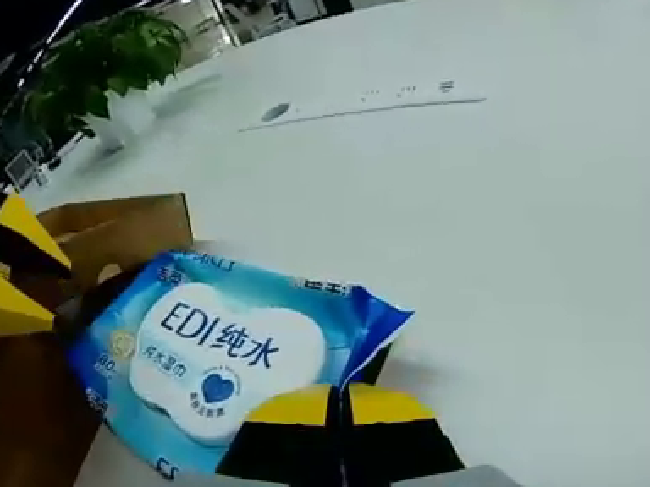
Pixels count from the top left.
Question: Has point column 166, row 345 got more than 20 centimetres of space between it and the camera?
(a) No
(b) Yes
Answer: (a)

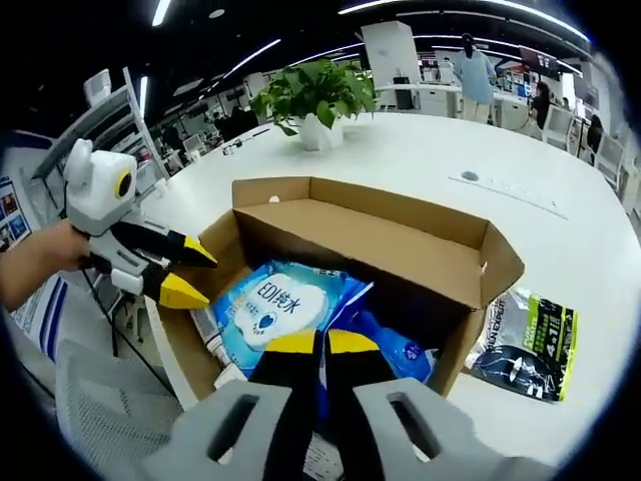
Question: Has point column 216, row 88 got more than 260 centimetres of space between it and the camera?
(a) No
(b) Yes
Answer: (b)

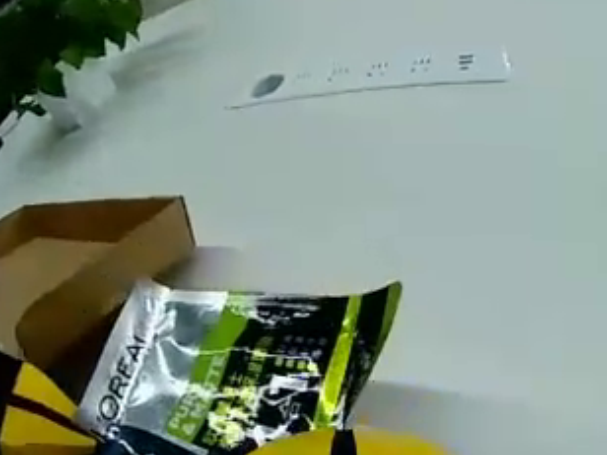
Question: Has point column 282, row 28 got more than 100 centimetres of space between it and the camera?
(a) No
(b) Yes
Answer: (a)

